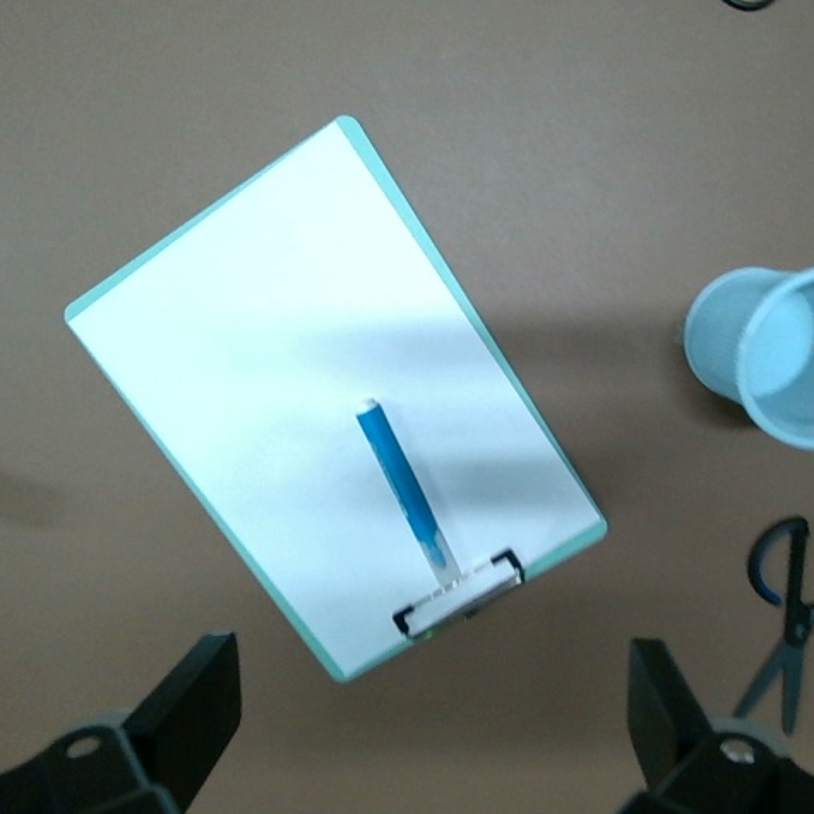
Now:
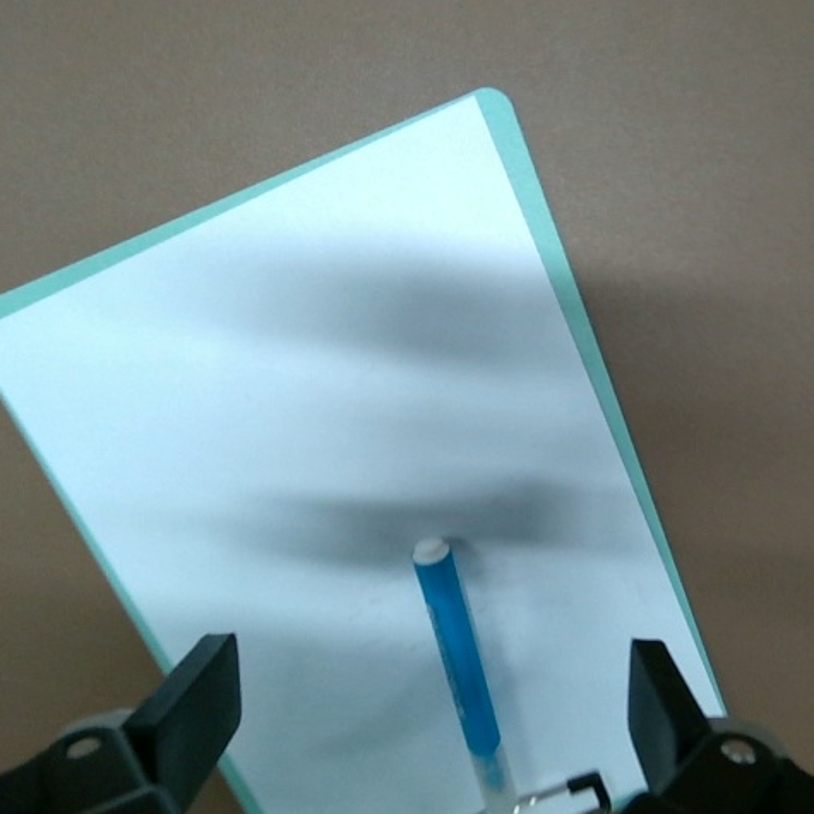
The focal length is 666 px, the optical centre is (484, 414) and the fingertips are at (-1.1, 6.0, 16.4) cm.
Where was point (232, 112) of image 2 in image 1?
[199, 160]
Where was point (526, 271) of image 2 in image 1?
[390, 223]
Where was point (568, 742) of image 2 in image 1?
[485, 527]
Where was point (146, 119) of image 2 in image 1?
[151, 173]
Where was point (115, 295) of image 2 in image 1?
[149, 281]
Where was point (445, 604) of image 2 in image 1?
[381, 439]
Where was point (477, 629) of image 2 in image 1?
[408, 455]
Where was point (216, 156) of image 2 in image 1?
[194, 188]
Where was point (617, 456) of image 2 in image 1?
[468, 322]
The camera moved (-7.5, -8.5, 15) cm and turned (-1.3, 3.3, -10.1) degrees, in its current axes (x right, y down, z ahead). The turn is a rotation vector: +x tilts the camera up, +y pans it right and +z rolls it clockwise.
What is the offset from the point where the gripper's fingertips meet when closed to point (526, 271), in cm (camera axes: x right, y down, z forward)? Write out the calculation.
Same point in image 1: (390, 223)
Lens distortion: small
Corrected for the turn = (390, 223) rotated by (1.3, -3.3, 10.1) degrees = (387, 188)
Parallax in x = 387 - 526 = -139 px
Pixels from centre = 387 - 484 = -97 px
Depth = (focal length * move right - pixels from centre * move ahead) / parallax = (666 * (-7.5) - (-97) * 15) / (-139) = (-4995 - (-1455)) / (-139) = -3540 / (-139) = 25.5 cm
Right of the camera = (x - centre x) * depth / focal length = (526 - 484) * 25.5 / 666 = 1.6 cm
Down from the camera = (y - centre y) * depth / focal length = (271 - 414) * 25.5 / 666 = -5.5 cm
From the fingertips = (right, down, depth) - fingertips = (1.6, -5.5, 25.5) - (-1.1, 6.0, 16.4) = (2.7, -11.5, 9.1) cm
Between the fingers? no
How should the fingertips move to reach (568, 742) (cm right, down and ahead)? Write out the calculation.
Same point in image 1: (485, 527)
Lens distortion: small
Corrected for the turn = (485, 527) rotated by (1.3, -3.3, 10.1) degrees = (428, 507)
Parallax in y = 507 - 742 = -235 px
Pixels from centre = 507 - 414 = 93 px
Depth = (focal length * move down - pixels from centre * move ahead) / parallax = (666 * (-8.5) - 93 * 15) / (-235) = (-5661 - 1395) / (-235) = -7056 / (-235) = 30.0 cm
Right of the camera = (x - centre x) * depth / focal length = (568 - 484) * 30.0 / 666 = 3.8 cm
Down from the camera = (y - centre y) * depth / focal length = (742 - 414) * 30.0 / 666 = 14.8 cm
From the fingertips = (right, down, depth) - fingertips = (3.8, 14.8, 30.0) - (-1.1, 6.0, 16.4) = (4.9, 8.8, 13.6) cm
Between the fingers? no
